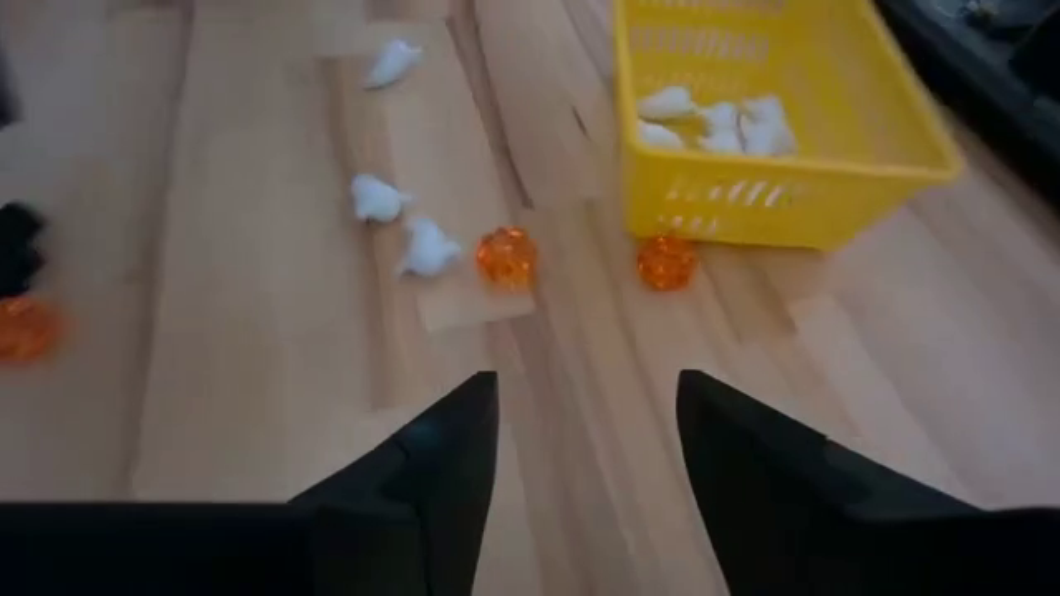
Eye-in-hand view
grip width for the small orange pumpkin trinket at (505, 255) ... 0.9in.
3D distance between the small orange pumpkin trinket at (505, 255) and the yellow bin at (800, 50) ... 7.5in.
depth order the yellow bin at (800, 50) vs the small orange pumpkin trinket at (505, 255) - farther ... The yellow bin.
